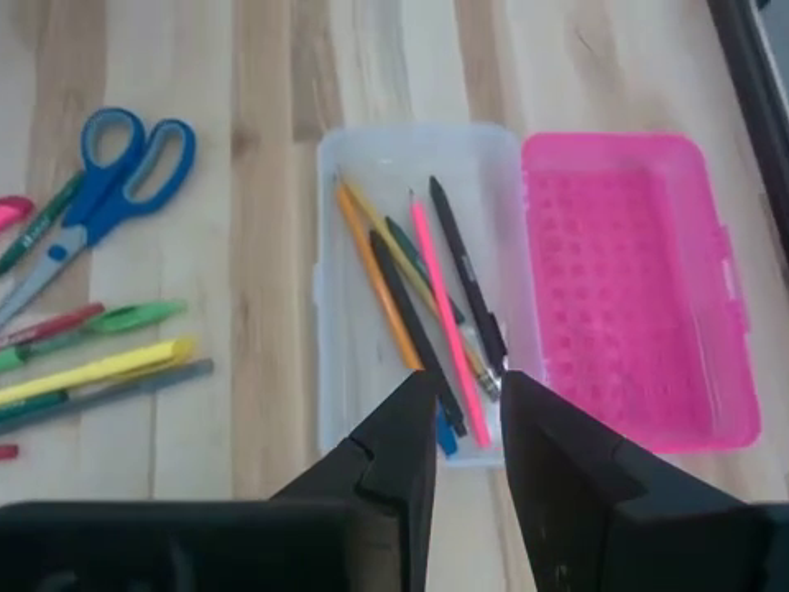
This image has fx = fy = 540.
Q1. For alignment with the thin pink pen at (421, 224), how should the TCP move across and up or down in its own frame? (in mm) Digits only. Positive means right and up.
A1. -8, -23

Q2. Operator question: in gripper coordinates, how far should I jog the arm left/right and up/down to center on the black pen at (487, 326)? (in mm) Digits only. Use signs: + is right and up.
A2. 34, -81

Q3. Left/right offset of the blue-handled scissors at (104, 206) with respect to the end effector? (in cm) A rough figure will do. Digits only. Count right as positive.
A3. -22

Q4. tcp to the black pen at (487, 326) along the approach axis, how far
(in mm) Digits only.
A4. 220

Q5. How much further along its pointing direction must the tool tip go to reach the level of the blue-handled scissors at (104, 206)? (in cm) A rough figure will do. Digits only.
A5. 25

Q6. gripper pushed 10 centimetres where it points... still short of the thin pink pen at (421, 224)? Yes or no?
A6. Yes.

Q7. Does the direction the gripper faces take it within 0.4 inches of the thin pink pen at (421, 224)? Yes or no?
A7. No.

